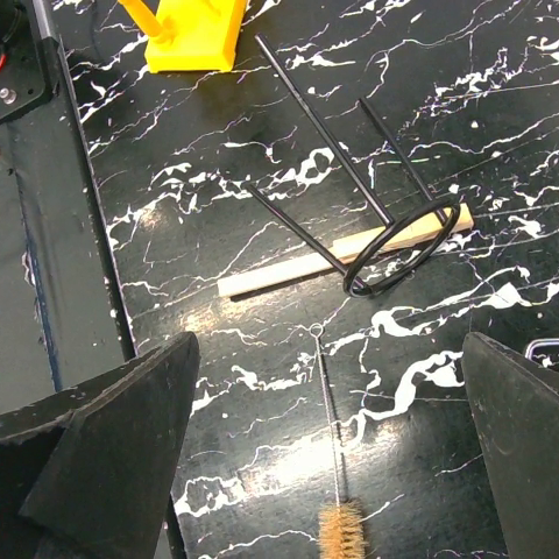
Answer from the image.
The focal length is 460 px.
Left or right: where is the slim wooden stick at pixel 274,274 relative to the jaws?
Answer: Left
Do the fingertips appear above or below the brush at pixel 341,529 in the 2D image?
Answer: Above
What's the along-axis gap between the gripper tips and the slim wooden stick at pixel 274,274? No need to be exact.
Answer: Approximately 13 centimetres
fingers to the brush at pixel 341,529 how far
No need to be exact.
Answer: Approximately 17 centimetres
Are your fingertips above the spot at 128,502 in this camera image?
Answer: Yes
